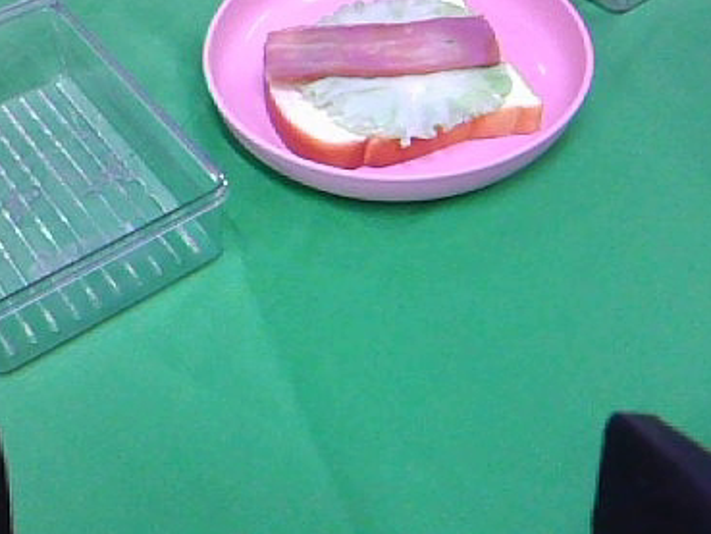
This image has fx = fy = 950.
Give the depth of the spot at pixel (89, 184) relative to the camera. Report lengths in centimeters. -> The spot at pixel (89, 184) sits about 48.8 cm away.
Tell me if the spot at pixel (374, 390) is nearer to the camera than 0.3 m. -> No.
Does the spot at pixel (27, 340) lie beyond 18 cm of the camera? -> Yes.
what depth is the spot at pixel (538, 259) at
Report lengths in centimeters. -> Depth: 46.2 cm.
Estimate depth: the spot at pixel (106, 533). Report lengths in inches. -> The spot at pixel (106, 533) sits about 14.6 in away.
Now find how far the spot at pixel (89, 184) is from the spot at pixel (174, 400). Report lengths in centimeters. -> About 14.1 cm.
